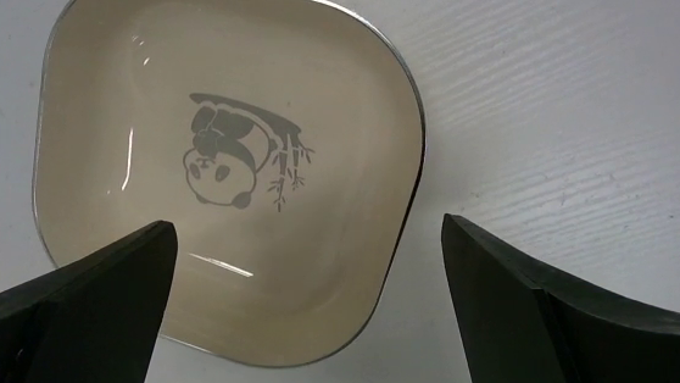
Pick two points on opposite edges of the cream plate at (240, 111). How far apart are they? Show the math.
Actual size ≈ 15.3 cm
Edge pixels: (41, 112), (405, 217)
Size in the image = √((405 − 41)² + (217 − 112)²) = 379 px
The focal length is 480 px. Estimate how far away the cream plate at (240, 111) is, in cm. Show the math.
Depth = focal length × actual size / size in the image = 480 × 15.3 / 379 = 19.4 cm
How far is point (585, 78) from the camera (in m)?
0.181
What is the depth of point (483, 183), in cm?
19.6
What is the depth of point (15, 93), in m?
0.221
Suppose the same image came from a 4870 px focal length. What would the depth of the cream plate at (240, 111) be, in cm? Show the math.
Depth = focal length × actual size / size in the image = 4870 × 15.3 / 379 = 196.6 cm
